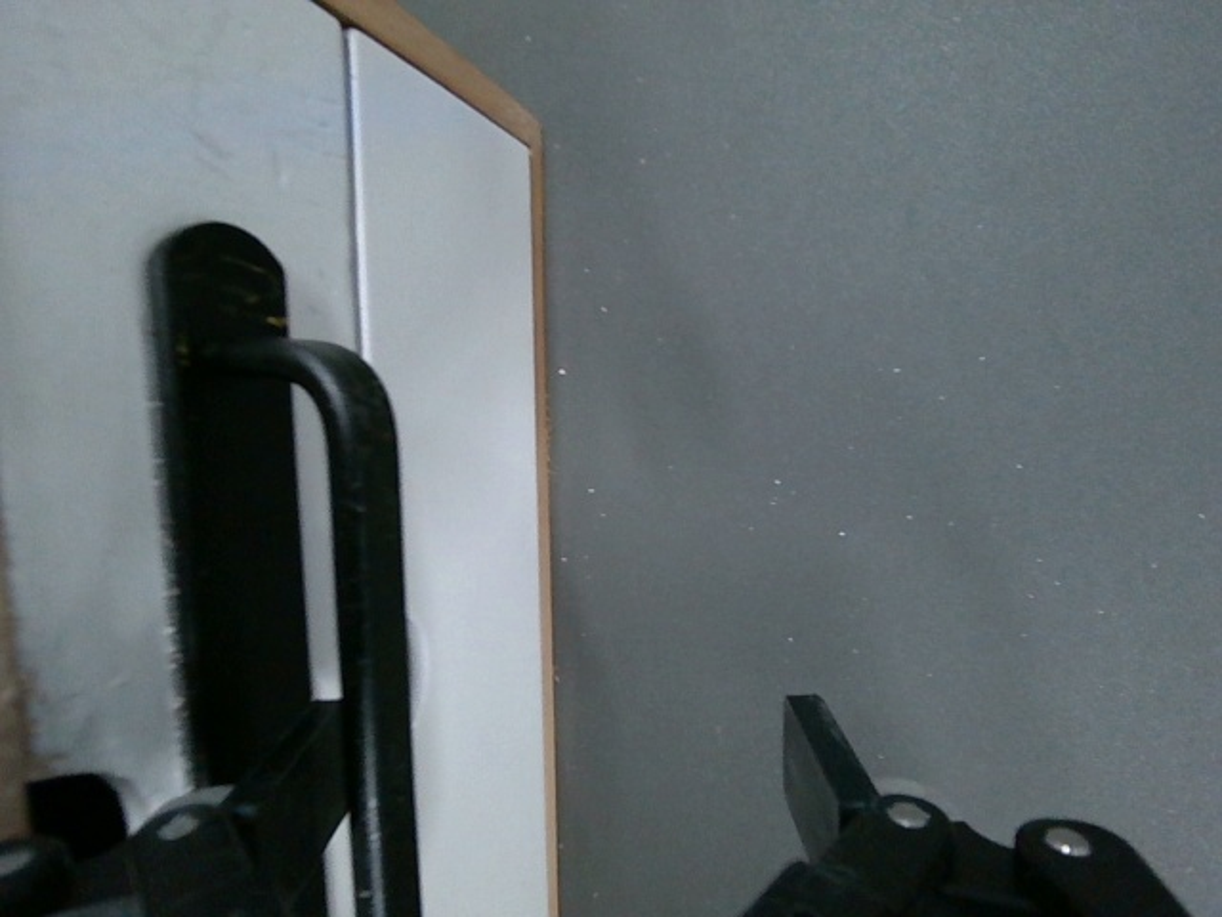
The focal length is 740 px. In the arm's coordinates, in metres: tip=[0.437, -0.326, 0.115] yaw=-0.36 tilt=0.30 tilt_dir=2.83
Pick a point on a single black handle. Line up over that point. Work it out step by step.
Single black handle: at (361, 575)
Spot straight below the gripper: (688, 595)
Offset right in the picture ≈ -0.021 m
Offset up in the picture ≈ 0.048 m
Picture right, in the arm's axes = (cos(yaw), sin(yaw)) = (cos(-0.36), sin(-0.36)) = (0.936, -0.352)
Picture up, in the arm's axes = (-sin(yaw), cos(yaw)) = (0.352, 0.936)
Move = offset right × picture right + offset up × picture up = -0.021 × (0.936, -0.352) + 0.048 × (0.352, 0.936) = (-0.003, 0.052) m
Goal = tip + move = (0.437, -0.326) + (-0.003, 0.052) = (0.434, -0.274) m
Length of the move = √((-0.003)² + 0.052²) = 0.052 m
Lined up to begin with (within 0.02 m)? 0.052 ≥ 0.02, so no
